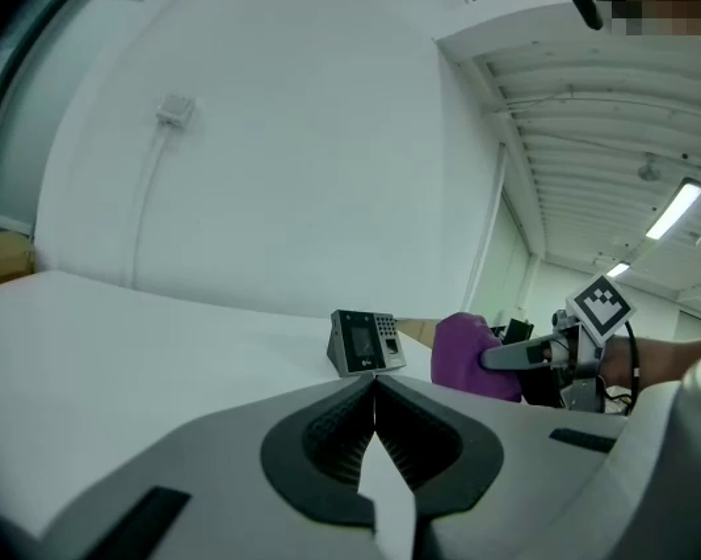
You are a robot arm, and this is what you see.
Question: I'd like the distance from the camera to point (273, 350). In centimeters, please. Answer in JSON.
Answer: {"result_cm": 38.3}

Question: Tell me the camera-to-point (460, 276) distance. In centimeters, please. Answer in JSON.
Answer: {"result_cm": 140.0}

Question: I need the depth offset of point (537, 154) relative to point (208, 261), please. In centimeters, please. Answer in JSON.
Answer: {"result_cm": 85.7}

